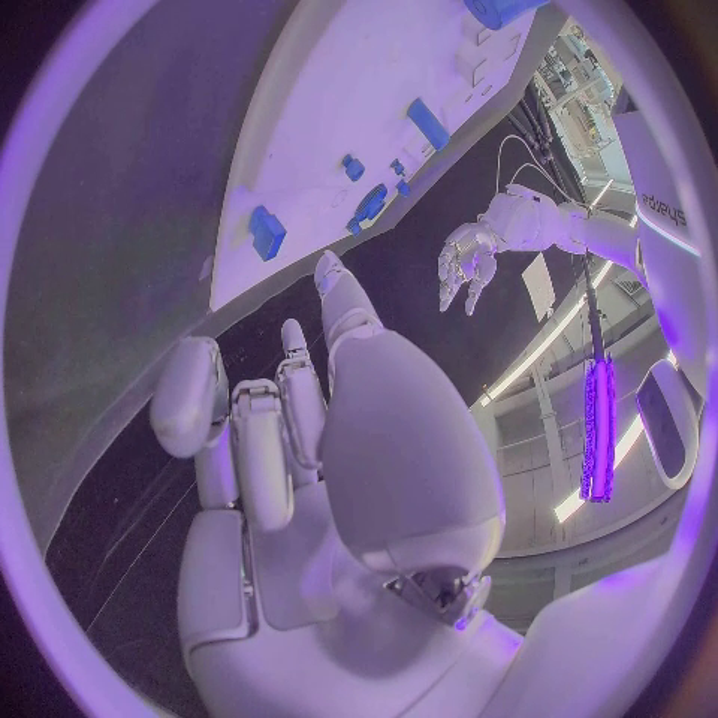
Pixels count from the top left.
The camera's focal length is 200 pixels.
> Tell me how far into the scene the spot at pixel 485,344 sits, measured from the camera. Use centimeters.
Maybe 110.2cm.
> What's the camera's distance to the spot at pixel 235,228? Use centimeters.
10.5cm or so.
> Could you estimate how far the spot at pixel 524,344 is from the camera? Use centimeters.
Around 104.6cm.
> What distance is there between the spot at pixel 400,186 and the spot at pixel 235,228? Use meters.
About 0.323m, straight-line.
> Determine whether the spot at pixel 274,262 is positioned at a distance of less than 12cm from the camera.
No.
